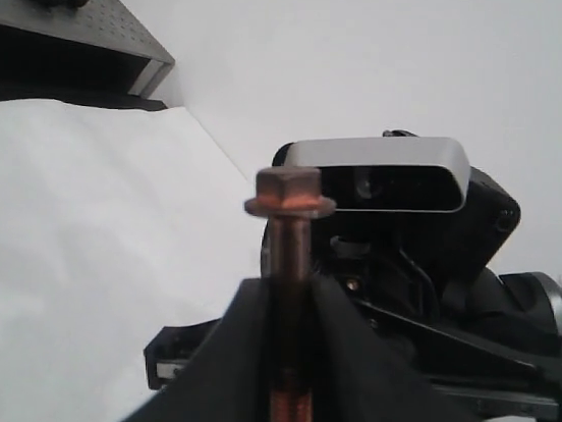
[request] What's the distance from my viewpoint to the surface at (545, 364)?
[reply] 18.5 cm
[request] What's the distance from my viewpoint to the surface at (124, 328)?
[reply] 41.7 cm
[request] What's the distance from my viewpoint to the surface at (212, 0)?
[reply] 78.7 cm
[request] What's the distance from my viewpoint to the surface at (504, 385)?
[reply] 18.4 cm
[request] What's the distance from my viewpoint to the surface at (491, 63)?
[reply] 66.3 cm
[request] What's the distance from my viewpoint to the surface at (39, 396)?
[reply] 32.8 cm
